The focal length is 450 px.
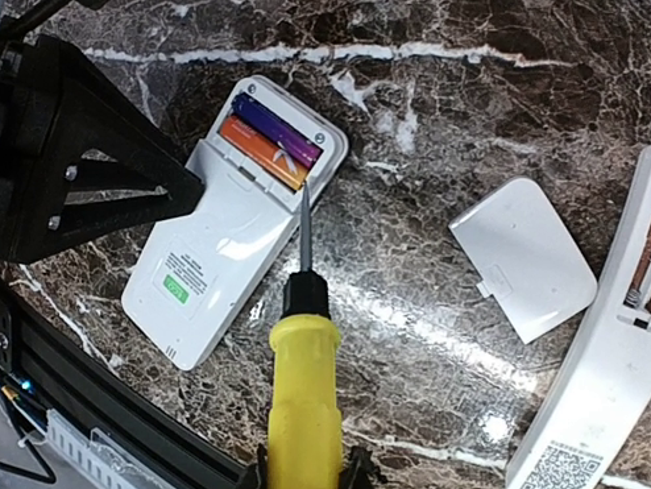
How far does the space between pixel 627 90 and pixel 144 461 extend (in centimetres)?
33.6

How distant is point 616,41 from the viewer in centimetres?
13.2

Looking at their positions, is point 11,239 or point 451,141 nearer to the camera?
point 11,239

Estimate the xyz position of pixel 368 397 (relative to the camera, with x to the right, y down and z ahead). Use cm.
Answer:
(2.0, 6.9, 19.5)

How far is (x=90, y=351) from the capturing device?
262mm

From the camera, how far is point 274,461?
8.7 cm

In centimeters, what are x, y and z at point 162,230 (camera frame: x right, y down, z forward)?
(-7.4, -0.7, 19.8)

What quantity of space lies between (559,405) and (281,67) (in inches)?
6.82

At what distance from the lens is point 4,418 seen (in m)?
0.340

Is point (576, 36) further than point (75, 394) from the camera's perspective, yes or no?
No

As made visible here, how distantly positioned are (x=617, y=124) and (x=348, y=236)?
11.6 centimetres

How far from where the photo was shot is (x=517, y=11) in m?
0.143

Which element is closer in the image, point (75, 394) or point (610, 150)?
point (610, 150)

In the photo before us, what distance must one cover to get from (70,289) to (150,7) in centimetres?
17.9

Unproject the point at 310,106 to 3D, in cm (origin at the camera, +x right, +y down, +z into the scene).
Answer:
(-0.6, -5.7, 17.9)

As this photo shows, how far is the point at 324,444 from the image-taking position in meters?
0.090

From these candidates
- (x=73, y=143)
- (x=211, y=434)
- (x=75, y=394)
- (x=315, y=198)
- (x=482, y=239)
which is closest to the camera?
(x=73, y=143)

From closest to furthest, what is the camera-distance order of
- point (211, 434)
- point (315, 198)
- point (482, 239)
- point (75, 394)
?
point (482, 239), point (315, 198), point (211, 434), point (75, 394)

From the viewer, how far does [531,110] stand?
0.149m

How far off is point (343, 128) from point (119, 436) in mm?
251

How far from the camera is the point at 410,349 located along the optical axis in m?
0.183

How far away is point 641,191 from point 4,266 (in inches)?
15.44

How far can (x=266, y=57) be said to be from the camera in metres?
0.182
